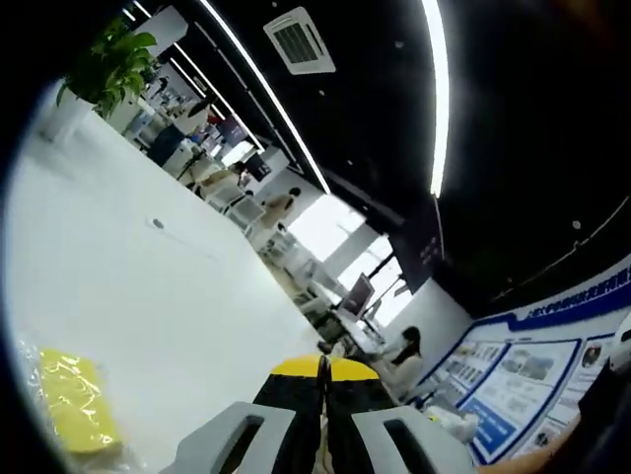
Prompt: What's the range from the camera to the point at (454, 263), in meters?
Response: 3.485

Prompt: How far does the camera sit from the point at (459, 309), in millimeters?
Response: 3957

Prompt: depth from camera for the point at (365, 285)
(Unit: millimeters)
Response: 1119

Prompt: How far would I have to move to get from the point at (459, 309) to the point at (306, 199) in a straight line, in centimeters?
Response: 509.6

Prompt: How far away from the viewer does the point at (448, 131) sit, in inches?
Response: 52.5

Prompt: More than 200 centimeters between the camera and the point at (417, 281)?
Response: No.

